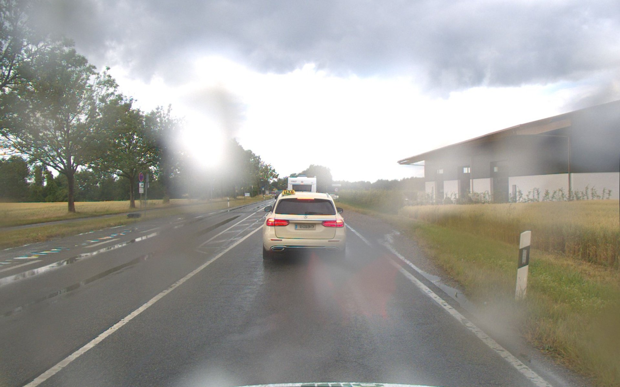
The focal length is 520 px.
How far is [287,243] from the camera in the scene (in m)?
10.5

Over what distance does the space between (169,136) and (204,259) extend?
44411 millimetres

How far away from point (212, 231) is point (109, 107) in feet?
69.6

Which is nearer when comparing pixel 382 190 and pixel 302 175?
pixel 302 175

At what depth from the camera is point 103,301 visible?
7.39 m

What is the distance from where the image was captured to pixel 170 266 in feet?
35.1

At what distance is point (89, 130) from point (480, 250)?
120ft

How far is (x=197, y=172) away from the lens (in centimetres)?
7981

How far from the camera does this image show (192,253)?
13.1 m

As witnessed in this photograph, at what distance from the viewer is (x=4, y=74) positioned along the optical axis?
28.3m

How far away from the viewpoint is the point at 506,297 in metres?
6.88

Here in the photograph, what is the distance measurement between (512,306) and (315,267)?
4515mm

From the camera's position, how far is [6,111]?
86.9 ft

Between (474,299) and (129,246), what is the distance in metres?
11.3

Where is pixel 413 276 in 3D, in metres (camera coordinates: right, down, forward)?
(1.78, 1.48, 9.41)

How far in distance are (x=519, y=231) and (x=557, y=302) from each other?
12108mm

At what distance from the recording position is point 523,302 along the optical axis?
21.2ft

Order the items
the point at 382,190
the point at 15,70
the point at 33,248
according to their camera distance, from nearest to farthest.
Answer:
the point at 33,248 < the point at 15,70 < the point at 382,190

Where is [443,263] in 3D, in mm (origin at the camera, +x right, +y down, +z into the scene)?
(2633, 1435, 10696)

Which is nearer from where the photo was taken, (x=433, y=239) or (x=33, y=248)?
(x=433, y=239)

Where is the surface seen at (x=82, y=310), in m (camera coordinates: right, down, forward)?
(-3.02, 1.49, 6.77)

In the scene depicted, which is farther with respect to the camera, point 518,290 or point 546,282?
point 546,282

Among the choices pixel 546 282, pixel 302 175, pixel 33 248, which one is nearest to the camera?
pixel 546 282
